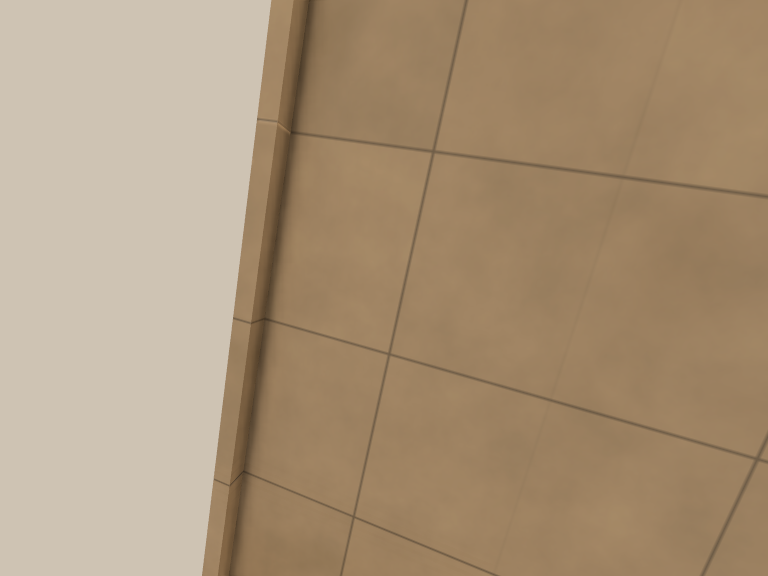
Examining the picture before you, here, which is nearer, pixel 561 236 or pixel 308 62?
pixel 561 236

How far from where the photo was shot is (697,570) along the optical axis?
434mm

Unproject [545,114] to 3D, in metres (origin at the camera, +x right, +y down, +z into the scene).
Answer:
(0.242, -0.260, 0.411)

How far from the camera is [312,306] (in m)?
0.53

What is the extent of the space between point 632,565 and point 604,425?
24.7 cm

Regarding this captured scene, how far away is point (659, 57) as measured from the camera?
374 mm

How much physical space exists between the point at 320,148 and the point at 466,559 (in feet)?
2.66

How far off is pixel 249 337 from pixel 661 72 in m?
0.76

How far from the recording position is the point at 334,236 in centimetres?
50.5

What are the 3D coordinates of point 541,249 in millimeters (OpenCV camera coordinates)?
(249, -61, 432)

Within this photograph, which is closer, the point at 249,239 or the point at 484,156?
the point at 484,156

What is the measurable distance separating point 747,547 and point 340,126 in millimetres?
926

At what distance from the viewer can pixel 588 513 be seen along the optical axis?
1.511 feet

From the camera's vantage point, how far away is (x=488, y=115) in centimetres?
42.8

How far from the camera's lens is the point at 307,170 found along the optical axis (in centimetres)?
50.2

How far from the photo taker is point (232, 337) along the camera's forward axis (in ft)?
1.74

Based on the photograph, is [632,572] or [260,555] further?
[260,555]

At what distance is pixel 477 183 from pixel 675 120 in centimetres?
26.7

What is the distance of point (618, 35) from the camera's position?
382 millimetres

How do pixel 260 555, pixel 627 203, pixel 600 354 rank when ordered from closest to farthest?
pixel 627 203 → pixel 600 354 → pixel 260 555

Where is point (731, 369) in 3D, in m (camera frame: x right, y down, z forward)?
(0.502, 0.118, 0.396)

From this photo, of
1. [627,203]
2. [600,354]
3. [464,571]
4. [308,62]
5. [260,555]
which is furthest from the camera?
[260,555]

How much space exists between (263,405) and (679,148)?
2.706ft
